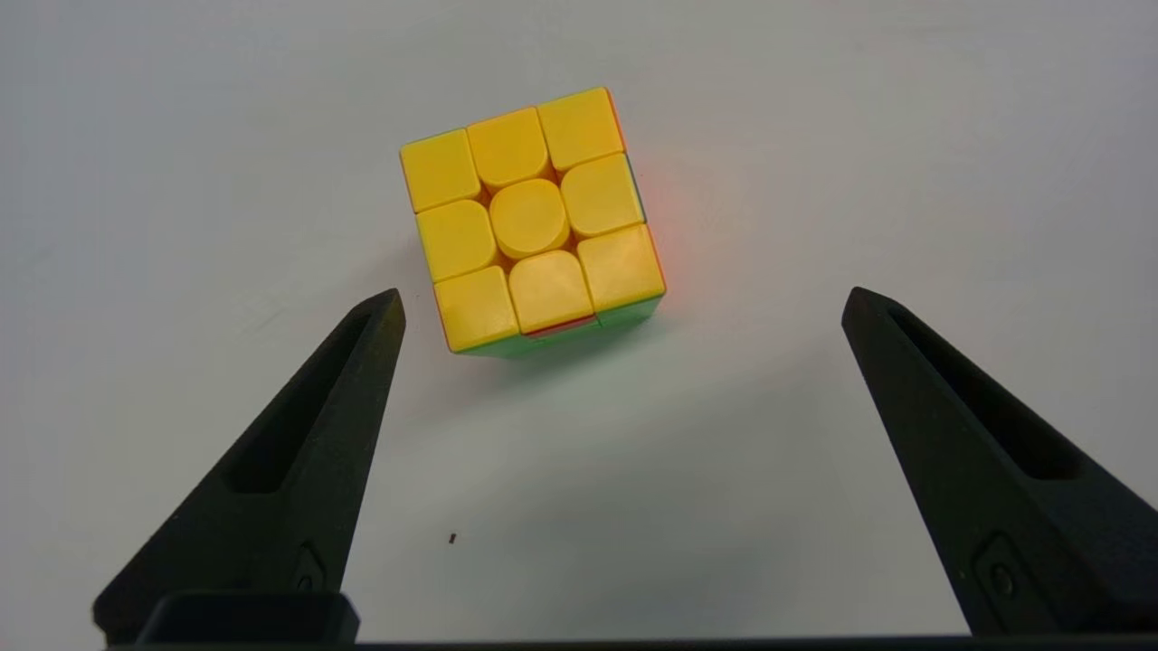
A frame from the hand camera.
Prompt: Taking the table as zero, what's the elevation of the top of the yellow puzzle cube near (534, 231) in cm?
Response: 5.8 cm

